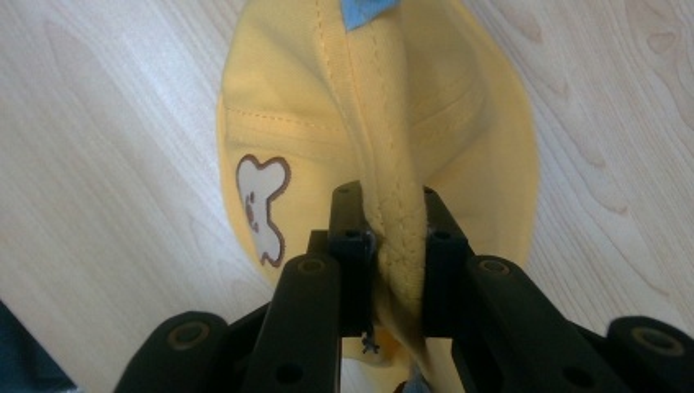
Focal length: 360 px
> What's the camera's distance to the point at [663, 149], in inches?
8.4 inches
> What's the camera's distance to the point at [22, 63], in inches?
7.6 inches
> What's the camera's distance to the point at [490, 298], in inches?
2.5 inches
